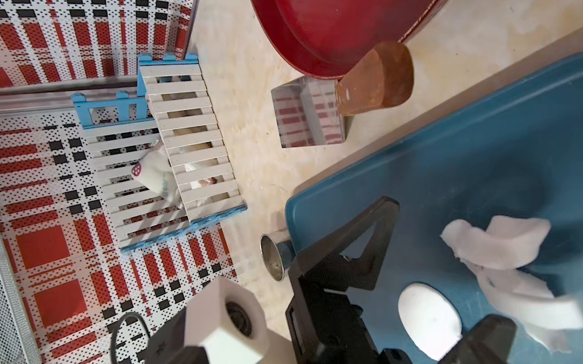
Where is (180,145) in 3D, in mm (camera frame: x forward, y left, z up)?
(578, 195, 60)

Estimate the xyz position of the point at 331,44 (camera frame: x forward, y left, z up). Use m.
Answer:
(0.285, -0.040, 0.120)

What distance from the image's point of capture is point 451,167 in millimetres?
200

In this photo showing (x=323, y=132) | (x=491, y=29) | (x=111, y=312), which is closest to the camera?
(x=491, y=29)

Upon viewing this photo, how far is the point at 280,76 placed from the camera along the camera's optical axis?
38.2cm

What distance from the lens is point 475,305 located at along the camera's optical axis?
202 mm

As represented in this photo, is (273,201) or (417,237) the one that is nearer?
(417,237)

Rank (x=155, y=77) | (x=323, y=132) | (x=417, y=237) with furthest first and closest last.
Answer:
(x=155, y=77) → (x=323, y=132) → (x=417, y=237)

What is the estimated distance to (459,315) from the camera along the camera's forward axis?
0.707 ft

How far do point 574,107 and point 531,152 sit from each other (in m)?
0.028

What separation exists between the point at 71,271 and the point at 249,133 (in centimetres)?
52.3

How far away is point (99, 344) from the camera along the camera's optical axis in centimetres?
70.0

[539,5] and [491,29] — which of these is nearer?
[539,5]

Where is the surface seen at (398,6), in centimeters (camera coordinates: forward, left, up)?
(21.3, -7.8, 11.8)

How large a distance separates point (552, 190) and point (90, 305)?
0.842 m

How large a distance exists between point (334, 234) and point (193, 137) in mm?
450

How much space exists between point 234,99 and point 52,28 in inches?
14.33

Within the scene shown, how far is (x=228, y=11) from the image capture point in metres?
0.466

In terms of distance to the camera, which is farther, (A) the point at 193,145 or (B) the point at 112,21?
(B) the point at 112,21

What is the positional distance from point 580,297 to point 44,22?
795 mm

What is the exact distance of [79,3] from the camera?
0.575m

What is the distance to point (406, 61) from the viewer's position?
0.120m

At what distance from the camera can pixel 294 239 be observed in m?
0.422
